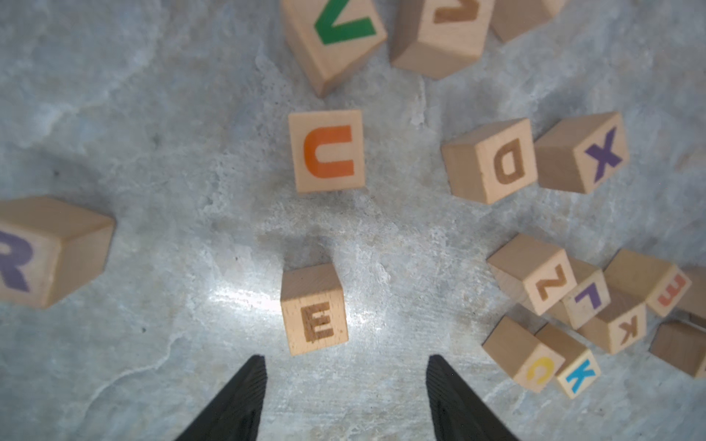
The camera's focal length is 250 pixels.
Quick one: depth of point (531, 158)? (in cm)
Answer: Roughly 12.1 centimeters.
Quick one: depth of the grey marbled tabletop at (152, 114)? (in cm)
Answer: Roughly 11.0 centimeters.
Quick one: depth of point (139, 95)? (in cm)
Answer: Roughly 10.8 centimeters.
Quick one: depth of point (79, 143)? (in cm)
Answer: Roughly 10.8 centimeters.
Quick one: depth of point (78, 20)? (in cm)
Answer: Roughly 9.8 centimeters.
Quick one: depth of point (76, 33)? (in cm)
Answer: Roughly 9.9 centimeters.
